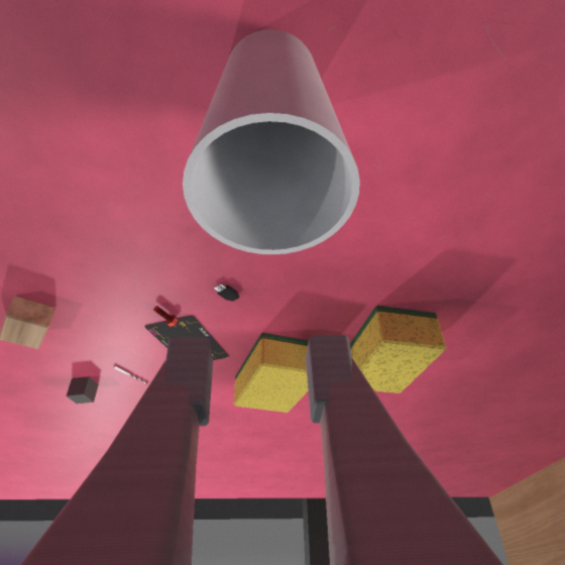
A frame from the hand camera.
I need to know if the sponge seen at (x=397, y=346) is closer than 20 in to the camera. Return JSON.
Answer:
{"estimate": true}
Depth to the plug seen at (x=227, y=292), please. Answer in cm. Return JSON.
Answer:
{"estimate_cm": 37.1}
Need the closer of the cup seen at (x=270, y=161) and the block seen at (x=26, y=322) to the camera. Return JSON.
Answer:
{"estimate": "cup"}
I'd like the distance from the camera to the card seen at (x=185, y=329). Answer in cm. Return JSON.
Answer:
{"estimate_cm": 42.4}
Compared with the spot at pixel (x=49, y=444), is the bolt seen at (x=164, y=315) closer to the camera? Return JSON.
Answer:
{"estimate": true}
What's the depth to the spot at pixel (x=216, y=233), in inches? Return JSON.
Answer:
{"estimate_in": 7.4}
